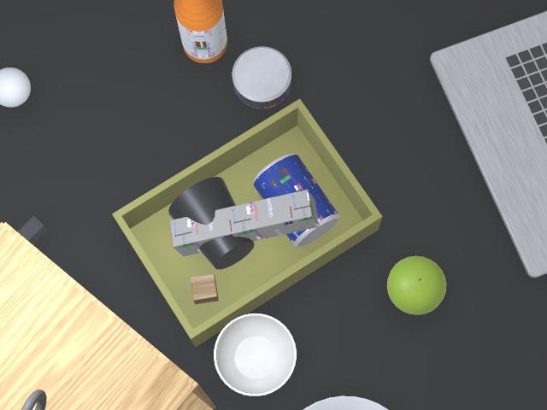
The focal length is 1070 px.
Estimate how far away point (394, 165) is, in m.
1.513
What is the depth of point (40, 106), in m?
1.544
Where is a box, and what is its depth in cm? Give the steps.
Location: (248, 221)
Opposite edges: (172, 239), (315, 207)
Apparent size = sqrt((315 - 172)^2 + (239 - 207)^2) = 147 px
Physical size: about 19.5 cm
Depth = focal length * physical size / apparent size = 1070 * 19.5 / 147 = 141.9 cm
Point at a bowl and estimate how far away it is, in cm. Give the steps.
Location: (255, 354)
Opposite edges: (214, 354), (296, 354)
Apparent size = 296 - 214 = 82 px
Physical size: about 10.9 cm
Depth = focal length * physical size / apparent size = 1070 * 10.9 / 82 = 142.2 cm
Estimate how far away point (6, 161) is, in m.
1.522
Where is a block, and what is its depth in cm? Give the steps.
Location: (204, 289)
Opposite edges: (202, 275), (206, 302)
Apparent size = sqrt((206 - 202)^2 + (302 - 275)^2) = 27 px
Physical size: about 3.7 cm
Depth = focal length * physical size / apparent size = 1070 * 3.7 / 27 = 146.6 cm
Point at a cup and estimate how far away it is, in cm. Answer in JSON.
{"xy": [203, 213], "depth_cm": 140.6}
